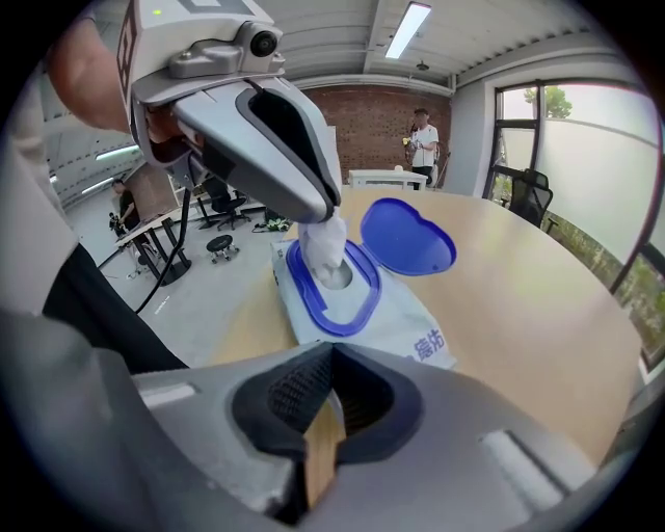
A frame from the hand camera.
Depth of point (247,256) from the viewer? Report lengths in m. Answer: 1.950 metres.
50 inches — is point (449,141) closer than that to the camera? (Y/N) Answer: N.
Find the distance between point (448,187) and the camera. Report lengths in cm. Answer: 315.5 centimetres.
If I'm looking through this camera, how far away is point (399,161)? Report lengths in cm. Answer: 320.1 centimetres.
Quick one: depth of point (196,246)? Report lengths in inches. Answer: 90.5 inches.
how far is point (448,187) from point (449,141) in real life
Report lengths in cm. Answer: 117.4 centimetres.
